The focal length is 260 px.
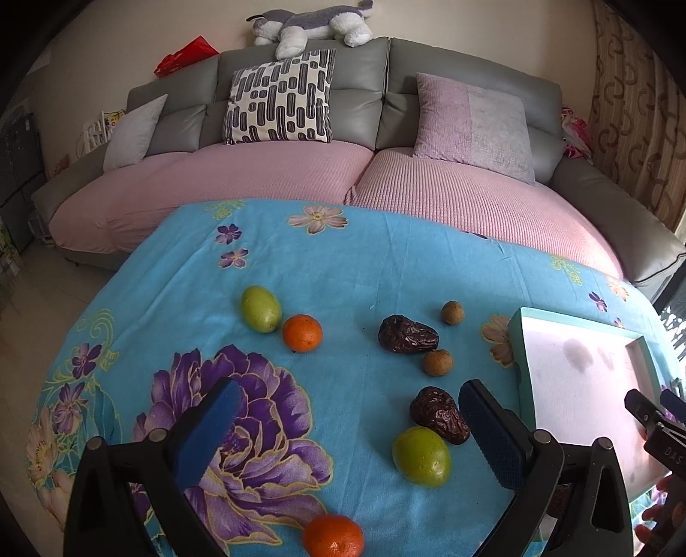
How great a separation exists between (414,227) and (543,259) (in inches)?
9.23

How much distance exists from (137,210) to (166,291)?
1.628 feet

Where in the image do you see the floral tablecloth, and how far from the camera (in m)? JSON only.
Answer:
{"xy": [343, 266], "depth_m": 0.307}

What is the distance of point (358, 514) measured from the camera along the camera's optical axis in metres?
0.138

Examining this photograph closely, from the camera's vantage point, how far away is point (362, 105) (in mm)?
746

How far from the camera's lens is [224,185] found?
495 millimetres

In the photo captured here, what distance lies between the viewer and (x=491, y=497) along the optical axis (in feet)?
0.458

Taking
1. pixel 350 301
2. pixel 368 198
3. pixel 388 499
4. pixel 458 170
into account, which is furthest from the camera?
pixel 458 170

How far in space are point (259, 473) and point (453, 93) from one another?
0.969 metres

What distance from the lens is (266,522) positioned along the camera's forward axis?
0.420 ft

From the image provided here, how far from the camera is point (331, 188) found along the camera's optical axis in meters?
0.508

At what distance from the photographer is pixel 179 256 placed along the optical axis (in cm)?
30.4

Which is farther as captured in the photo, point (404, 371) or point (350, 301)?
point (350, 301)

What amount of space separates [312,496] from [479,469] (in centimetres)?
12.8

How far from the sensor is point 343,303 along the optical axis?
0.270m

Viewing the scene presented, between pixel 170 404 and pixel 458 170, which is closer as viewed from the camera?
pixel 170 404

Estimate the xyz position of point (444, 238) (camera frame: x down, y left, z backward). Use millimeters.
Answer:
(-92, -140, -356)

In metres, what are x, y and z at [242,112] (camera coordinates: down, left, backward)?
(-0.619, 0.345, -0.641)
